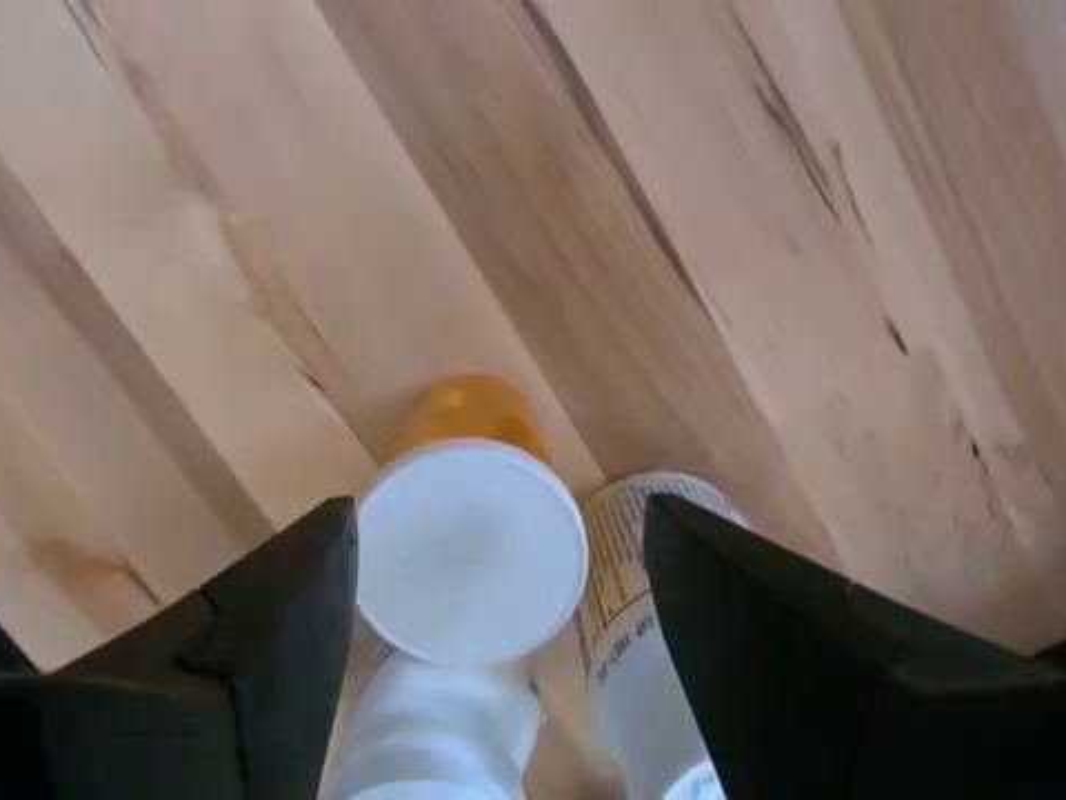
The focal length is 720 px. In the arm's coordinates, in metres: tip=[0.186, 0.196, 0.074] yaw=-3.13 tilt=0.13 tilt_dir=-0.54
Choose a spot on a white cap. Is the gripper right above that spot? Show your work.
White cap: at (471, 545)
Going straight down, the gripper lands at: (515, 484)
Error right in the picture ≈ -0.007 m
Error up in the picture ≈ -0.011 m
Picture right, in the arm's axes = (cos(yaw), sin(yaw)) = (cos(-3.13), sin(-3.13)) = (-1.000, -0.012)
Picture up, in the arm's axes = (-sin(yaw), cos(yaw)) = (0.012, -1.000)
Move = error right × picture right + error up × picture up = -0.007 × (-1.000, -0.012) + (-0.011) × (0.012, -1.000) = (0.007, 0.011) m
Goal = tip + move = (0.186, 0.196) + (0.007, 0.011) = (0.193, 0.207) m
Length of the move = √(0.007² + 0.011²) = 0.013 m
Lined up (within 0.02 m)? 0.013 < 0.02, so yes
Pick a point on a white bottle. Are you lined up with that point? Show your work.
White bottle: at (636, 681)
Going straight down, the gripper lands at: (515, 484)
Error right in the picture ≈ 0.024 m
Error up in the picture ≈ -0.043 m
Picture right, in the arm's axes = (cos(yaw), sin(yaw)) = (cos(-3.13), sin(-3.13)) = (-1.000, -0.012)
Picture up, in the arm's axes = (-sin(yaw), cos(yaw)) = (0.012, -1.000)
Move = error right × picture right + error up × picture up = 0.024 × (-1.000, -0.012) + (-0.043) × (0.012, -1.000) = (-0.025, 0.043) m
Goal = tip + move = (0.186, 0.196) + (-0.025, 0.043) = (0.161, 0.239) m
Length of the move = √((-0.025)² + 0.043²) = 0.050 m
Lined up (within 0.02 m)? 0.050 ≥ 0.02, so no
